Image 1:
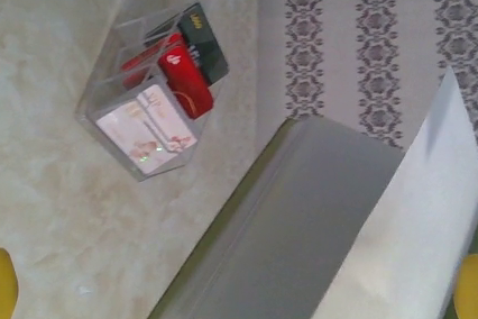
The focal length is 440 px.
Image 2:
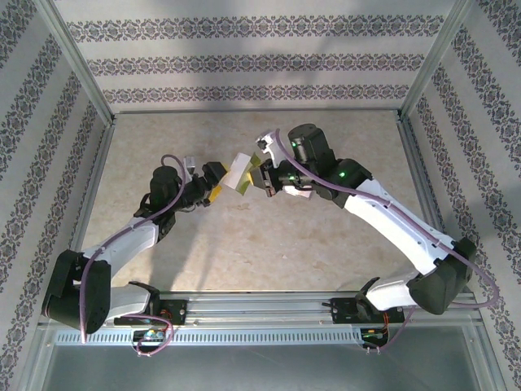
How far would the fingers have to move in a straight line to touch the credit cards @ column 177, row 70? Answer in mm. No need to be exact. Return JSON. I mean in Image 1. {"answer_mm": 283}
